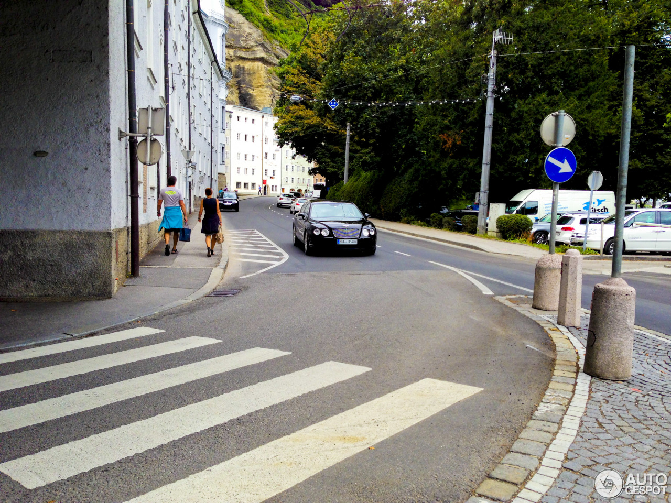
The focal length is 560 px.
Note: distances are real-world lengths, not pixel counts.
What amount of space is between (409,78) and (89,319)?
3306 cm

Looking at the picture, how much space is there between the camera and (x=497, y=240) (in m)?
23.8

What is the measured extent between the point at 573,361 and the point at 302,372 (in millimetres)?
2828

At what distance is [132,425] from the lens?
397 cm

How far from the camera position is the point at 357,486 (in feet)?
10.4

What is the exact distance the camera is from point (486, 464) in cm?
349

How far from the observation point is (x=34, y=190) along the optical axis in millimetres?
8711

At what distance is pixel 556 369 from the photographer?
5.57 meters

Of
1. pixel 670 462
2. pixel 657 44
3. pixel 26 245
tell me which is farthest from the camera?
pixel 657 44

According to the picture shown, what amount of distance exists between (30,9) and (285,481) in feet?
28.0

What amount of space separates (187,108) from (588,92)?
862 inches

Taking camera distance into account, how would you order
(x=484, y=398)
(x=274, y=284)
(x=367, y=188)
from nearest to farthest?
(x=484, y=398), (x=274, y=284), (x=367, y=188)

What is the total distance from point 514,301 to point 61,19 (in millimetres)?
8470

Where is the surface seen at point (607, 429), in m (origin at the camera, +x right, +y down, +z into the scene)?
(1.94, 1.28, 4.03)

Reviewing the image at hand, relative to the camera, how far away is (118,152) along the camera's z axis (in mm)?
9680

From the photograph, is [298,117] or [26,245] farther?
[298,117]

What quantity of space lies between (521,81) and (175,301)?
75.3 ft

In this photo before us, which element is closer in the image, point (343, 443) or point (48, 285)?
point (343, 443)

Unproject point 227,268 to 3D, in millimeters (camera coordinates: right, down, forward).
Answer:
(-2583, 407, 13445)

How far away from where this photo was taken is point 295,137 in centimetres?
5041

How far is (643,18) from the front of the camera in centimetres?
3189

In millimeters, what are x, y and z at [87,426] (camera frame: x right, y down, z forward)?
(-1742, 1230, 3953)
